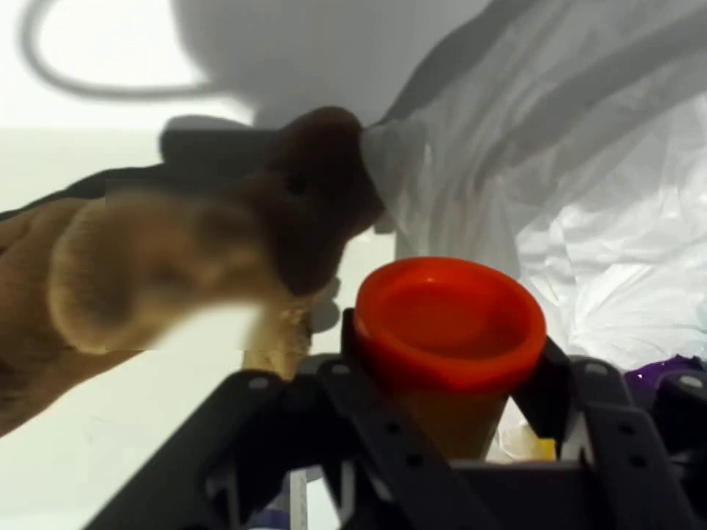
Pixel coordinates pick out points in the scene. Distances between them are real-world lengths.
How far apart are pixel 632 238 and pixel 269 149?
163 millimetres

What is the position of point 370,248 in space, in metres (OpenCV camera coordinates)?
(0.008, -0.007, 0.242)

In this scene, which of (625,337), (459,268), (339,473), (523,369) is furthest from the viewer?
(625,337)

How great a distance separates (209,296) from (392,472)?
9.5 cm

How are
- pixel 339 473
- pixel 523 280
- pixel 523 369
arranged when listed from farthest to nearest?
pixel 523 280
pixel 523 369
pixel 339 473

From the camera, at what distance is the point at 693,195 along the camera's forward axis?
233mm

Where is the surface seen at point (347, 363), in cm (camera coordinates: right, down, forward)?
(-0.2, 2.3, 12.7)

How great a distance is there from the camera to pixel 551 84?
0.205 m

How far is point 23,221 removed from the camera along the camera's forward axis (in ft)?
0.663

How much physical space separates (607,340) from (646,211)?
75mm

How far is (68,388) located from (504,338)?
0.146 m

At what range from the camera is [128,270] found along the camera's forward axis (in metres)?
0.148

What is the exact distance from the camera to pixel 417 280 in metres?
0.156

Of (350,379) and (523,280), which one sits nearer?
(350,379)

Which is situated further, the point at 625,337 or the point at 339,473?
the point at 625,337

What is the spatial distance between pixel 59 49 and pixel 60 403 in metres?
0.180

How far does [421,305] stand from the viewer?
0.151 metres

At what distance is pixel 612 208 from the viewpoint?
233 millimetres

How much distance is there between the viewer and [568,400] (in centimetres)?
11.9

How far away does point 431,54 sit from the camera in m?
0.199

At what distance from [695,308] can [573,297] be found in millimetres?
62

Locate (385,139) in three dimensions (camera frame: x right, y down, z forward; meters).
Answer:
(0.011, -0.045, 0.193)

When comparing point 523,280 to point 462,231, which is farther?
point 523,280
